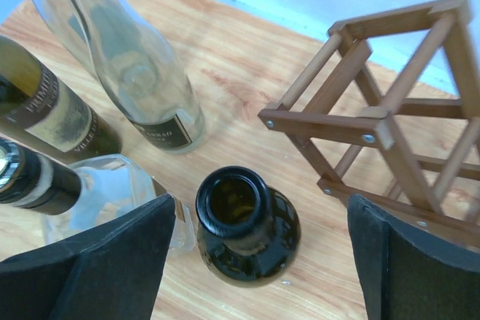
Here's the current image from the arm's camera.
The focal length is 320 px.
- Alignment check: must the labelled bottle seen at (21, 101) move left or right in the picture to be in line with the fixed gripper? Format: JSON
- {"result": "right"}
- From the camera's point of view, does the dark bottle seen at (251, 226) need to move closer or farther to get to the labelled bottle seen at (21, 101)? Format: JSON
- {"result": "farther"}
- Relative to the photo, should the dark bottle seen at (251, 226) be pushed down or up so it arrives at the labelled bottle seen at (21, 101)? Format: JSON
- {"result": "up"}
- The labelled bottle seen at (21, 101) doesn't move. Which way, right or left, does the dark bottle seen at (251, 226) need to travel in the image to reach it? Format: JSON
- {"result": "left"}
